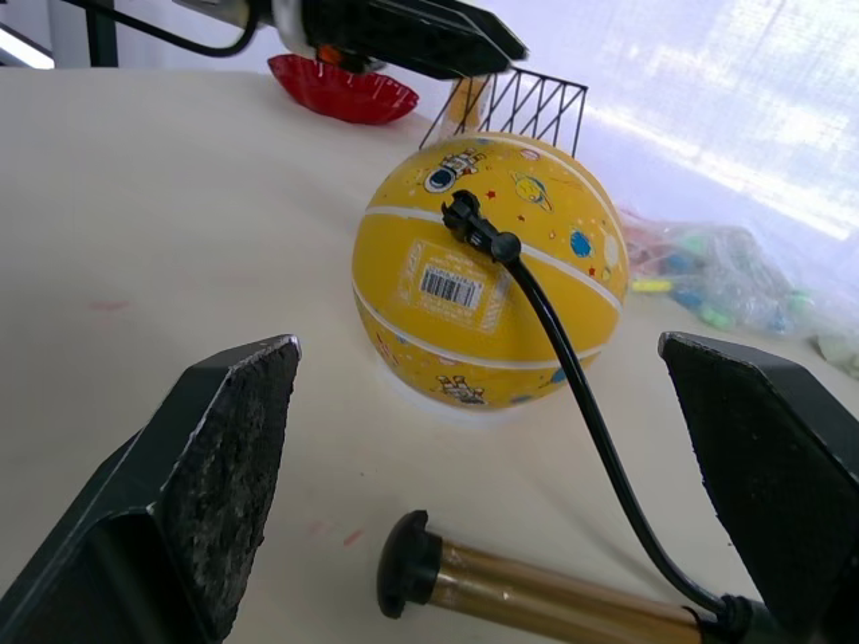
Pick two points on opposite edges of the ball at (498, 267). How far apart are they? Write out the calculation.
Real span: about 15.8 cm
Opposite edges: (356, 301), (622, 238)
Span in the image = sqrt((622 - 356)^2 + (301 - 238)^2) = 273 px
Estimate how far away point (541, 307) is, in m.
0.246
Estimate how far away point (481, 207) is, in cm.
27.0
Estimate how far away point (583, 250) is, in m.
0.275
